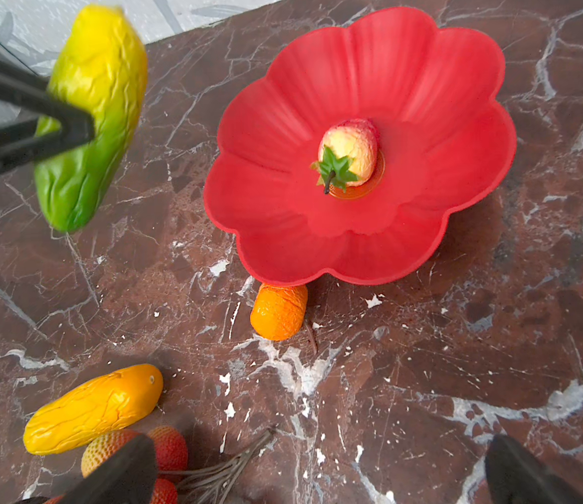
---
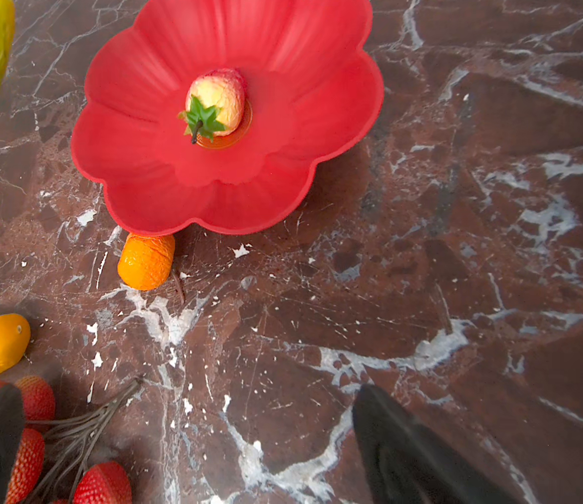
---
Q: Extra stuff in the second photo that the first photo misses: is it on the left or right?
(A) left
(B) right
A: B
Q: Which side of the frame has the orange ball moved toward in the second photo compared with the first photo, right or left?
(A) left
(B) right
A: A
